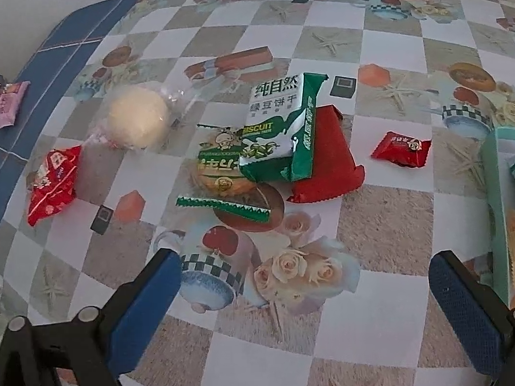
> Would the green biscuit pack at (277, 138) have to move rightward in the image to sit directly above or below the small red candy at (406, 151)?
yes
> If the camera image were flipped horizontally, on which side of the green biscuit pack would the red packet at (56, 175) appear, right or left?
right
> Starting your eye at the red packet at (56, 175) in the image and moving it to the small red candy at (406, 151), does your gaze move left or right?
right
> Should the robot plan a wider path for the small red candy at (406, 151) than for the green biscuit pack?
no
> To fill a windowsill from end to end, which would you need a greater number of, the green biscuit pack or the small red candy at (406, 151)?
the small red candy
